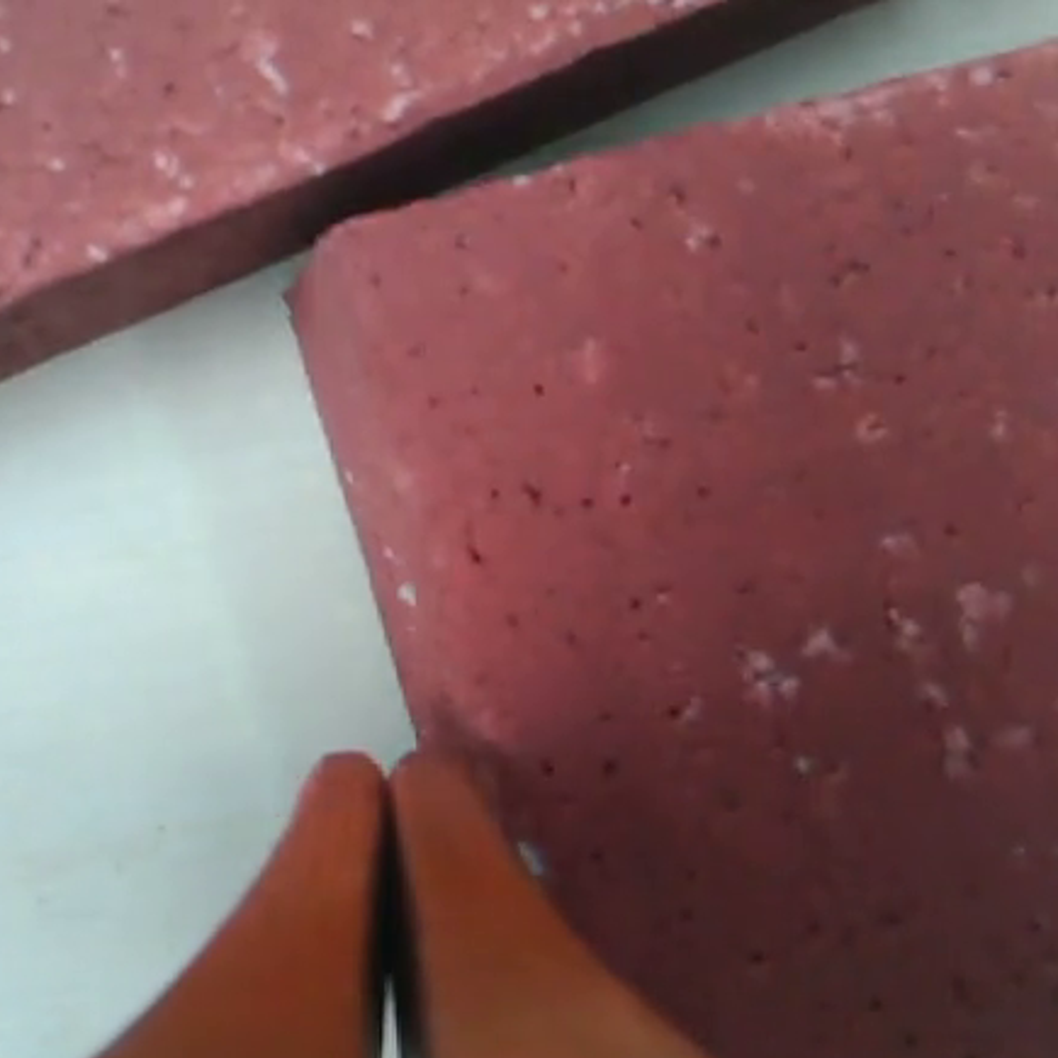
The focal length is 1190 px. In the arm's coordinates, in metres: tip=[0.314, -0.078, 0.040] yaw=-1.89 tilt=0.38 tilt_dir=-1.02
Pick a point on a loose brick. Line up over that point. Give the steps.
Loose brick: at (767, 611)
Spot straight below the gripper: (292, 727)
Error right in the image ≈ 0.036 m
Error up in the image ≈ 0.024 m
Image right, in the arm's axes = (cos(yaw), sin(yaw)) = (cos(-1.89), sin(-1.89)) = (-0.314, -0.949)
Image up, in the arm's axes = (-sin(yaw), cos(yaw)) = (0.949, -0.314)
Move = error right * image right + error up * image up = 0.036 * (-0.314, -0.949) + 0.024 * (0.949, -0.314) = (0.011, -0.042) m
Target = tip + move = (0.314, -0.078) + (0.011, -0.042) = (0.325, -0.120) m
Distance to move = sqrt(0.011^2 + (-0.042)^2) = 0.043 m
Lined up before the move (within 0.02 m)? 0.043 >= 0.02, so no
